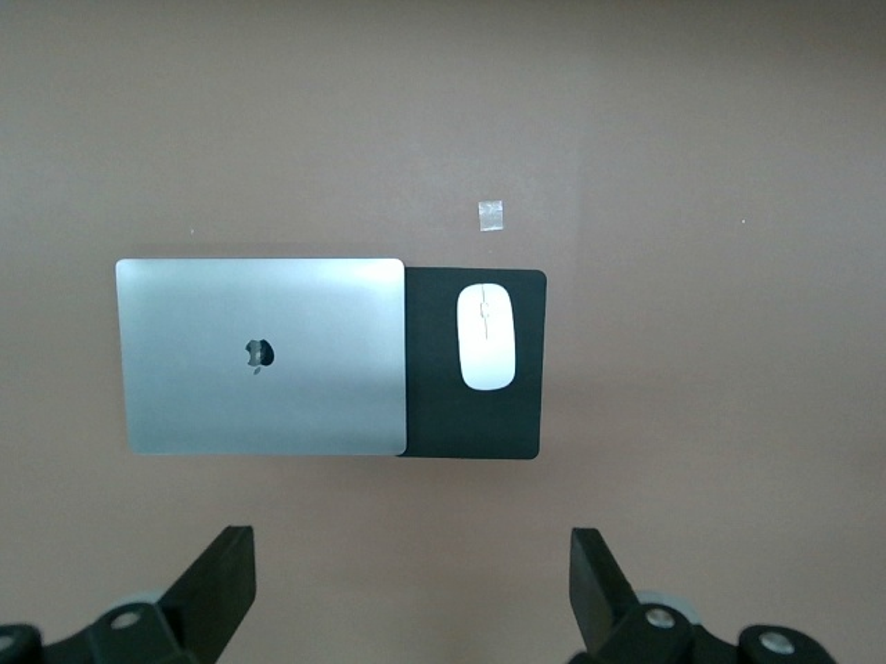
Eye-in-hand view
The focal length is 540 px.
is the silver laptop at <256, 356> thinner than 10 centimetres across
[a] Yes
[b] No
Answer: b
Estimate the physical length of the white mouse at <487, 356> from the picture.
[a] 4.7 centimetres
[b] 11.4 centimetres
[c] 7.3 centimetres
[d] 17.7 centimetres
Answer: b
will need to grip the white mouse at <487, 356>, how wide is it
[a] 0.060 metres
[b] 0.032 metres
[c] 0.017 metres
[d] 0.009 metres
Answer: a
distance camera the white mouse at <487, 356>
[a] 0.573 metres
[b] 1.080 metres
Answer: a
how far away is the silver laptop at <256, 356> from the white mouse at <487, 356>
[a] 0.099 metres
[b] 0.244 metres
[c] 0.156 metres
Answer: b
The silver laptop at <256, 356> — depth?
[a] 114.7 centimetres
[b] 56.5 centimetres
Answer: b
